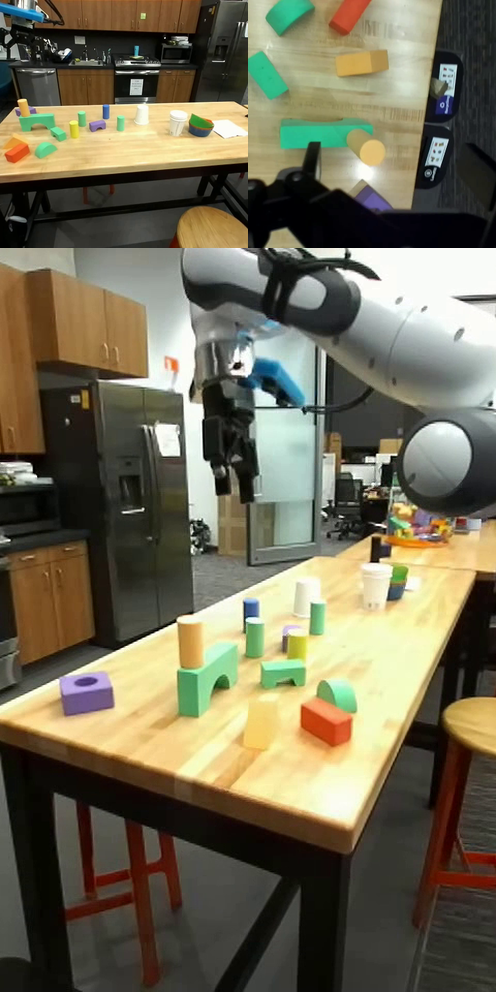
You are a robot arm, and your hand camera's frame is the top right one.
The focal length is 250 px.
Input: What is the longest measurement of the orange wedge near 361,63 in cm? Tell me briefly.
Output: Looks like 9.8 cm.
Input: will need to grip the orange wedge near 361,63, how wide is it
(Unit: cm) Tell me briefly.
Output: My estimate is 3.8 cm.
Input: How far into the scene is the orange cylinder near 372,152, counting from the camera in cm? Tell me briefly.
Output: About 34.7 cm from the camera.
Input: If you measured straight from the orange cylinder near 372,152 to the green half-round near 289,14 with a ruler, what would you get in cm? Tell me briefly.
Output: I get 25.0 cm.
